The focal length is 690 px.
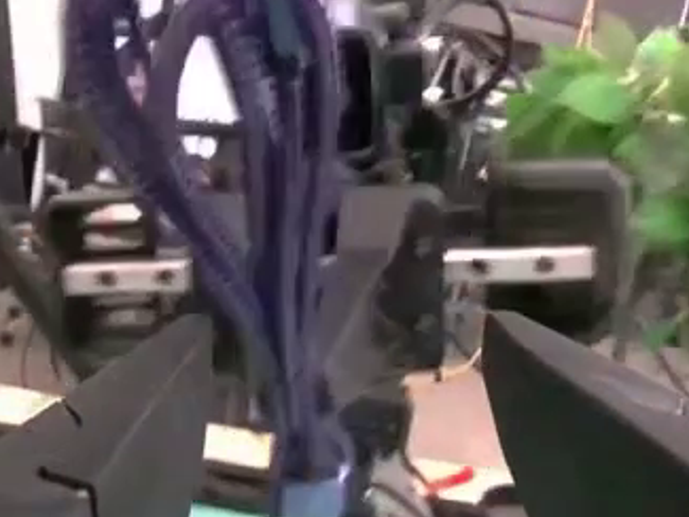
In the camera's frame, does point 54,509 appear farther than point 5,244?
No

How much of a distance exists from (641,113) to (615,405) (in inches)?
12.75

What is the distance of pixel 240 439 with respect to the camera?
2.199 ft

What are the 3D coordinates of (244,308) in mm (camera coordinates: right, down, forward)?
(-18, 9, 120)

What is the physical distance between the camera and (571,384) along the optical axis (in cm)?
8.1

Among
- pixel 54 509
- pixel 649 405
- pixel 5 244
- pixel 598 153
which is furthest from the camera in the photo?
pixel 5 244

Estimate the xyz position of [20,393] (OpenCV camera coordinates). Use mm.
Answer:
(-331, 137, 684)

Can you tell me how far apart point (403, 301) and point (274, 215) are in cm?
9.7

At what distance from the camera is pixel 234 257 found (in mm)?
114

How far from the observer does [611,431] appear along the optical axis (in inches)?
2.90

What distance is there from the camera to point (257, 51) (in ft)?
0.317

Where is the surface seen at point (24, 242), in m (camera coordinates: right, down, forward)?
(-0.248, -0.012, 0.517)

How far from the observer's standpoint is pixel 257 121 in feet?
0.334

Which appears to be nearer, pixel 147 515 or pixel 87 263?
pixel 147 515

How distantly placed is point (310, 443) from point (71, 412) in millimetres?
73

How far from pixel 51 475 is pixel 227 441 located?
2.055 ft

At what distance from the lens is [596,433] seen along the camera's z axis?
77 millimetres

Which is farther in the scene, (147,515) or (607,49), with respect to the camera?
(607,49)

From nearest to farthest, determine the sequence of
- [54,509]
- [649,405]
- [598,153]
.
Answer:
[54,509] → [649,405] → [598,153]

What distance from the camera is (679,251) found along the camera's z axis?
1.193 feet

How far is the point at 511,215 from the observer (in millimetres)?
224

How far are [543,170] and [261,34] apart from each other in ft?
0.488

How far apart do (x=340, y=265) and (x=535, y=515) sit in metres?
0.088
